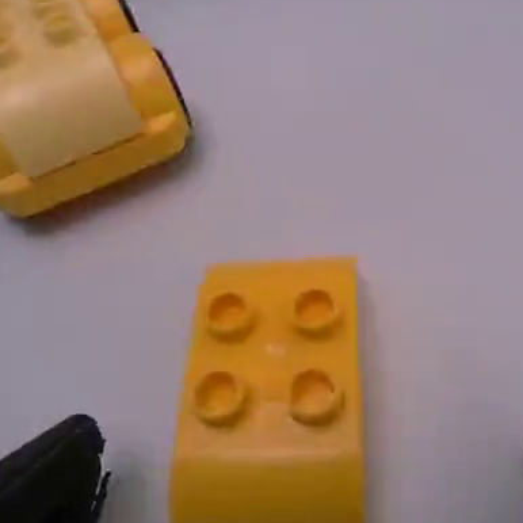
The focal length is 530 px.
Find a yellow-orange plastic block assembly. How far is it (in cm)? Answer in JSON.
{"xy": [267, 478], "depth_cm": 8.3}
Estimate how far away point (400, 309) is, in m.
0.126
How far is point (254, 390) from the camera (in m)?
0.091
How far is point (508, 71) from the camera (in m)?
0.178
